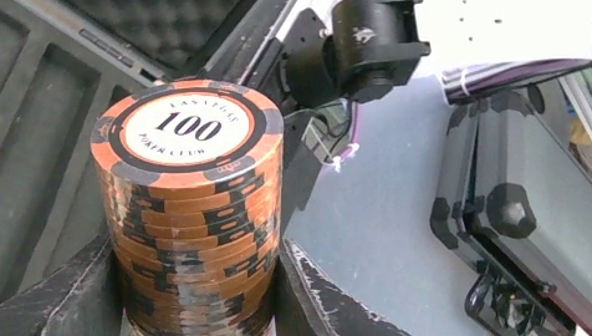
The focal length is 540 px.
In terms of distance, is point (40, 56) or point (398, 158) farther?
point (398, 158)

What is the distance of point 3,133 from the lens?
290 millimetres

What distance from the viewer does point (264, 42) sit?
55.0 centimetres

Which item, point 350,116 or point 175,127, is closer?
point 175,127

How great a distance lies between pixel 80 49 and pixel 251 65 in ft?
0.706

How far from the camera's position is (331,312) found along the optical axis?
95 millimetres

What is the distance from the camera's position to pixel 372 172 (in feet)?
2.129

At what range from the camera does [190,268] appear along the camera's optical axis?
0.108 meters

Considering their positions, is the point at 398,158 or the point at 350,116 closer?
the point at 350,116

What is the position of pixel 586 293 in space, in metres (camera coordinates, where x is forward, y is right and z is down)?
(0.750, 0.374, 0.162)

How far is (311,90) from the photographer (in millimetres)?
523

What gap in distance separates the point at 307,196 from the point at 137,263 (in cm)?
44.7

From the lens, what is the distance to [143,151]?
103mm

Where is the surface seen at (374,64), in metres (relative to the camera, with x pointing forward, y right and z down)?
(0.448, 0.063, -0.085)

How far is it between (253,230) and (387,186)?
0.568 meters

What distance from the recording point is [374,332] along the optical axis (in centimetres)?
8.6

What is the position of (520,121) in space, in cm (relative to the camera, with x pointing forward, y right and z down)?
(73.6, 28.8, -6.1)

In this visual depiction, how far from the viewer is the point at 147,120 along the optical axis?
0.111 metres

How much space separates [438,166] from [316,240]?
0.953ft

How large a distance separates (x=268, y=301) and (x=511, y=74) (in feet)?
2.309

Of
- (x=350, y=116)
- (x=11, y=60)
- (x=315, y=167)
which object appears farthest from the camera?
(x=350, y=116)

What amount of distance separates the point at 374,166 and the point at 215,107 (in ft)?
1.818

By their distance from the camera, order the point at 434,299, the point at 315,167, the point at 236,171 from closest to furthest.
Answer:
1. the point at 236,171
2. the point at 315,167
3. the point at 434,299
